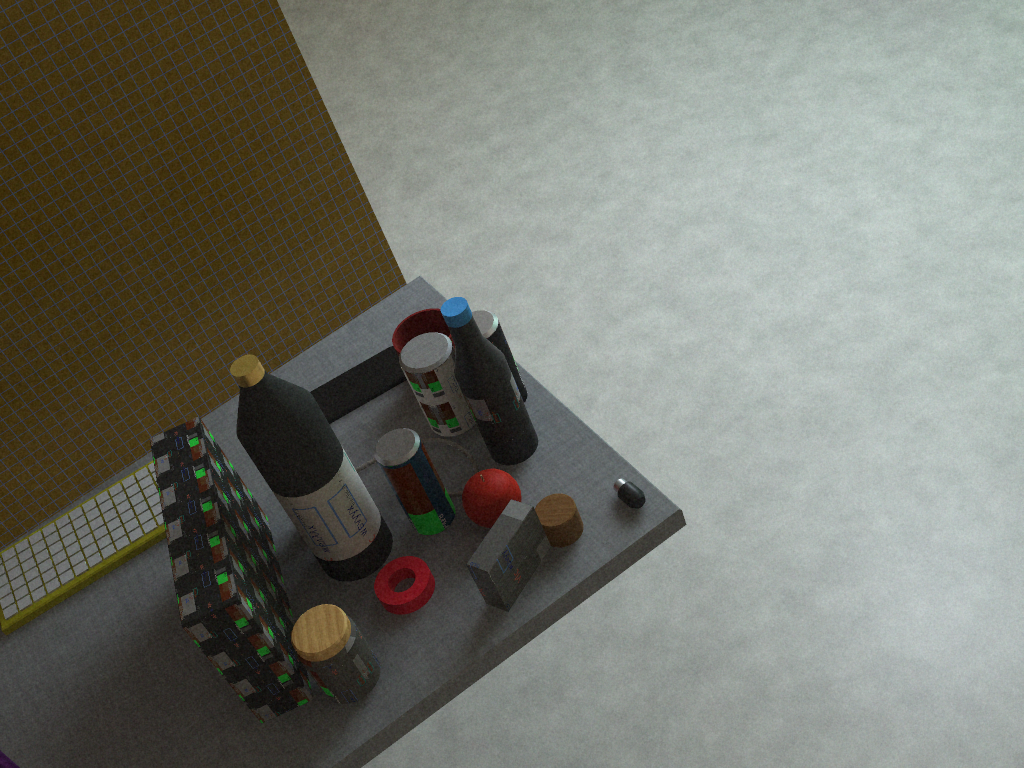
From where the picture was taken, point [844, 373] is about 8 feet away.
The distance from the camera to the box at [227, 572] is 4 feet.
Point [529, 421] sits 5 feet from the camera.
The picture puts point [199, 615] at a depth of 4 feet.
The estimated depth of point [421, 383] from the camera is 5 feet.
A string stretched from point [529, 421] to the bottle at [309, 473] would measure 1 foot.
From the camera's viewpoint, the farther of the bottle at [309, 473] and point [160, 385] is point [160, 385].
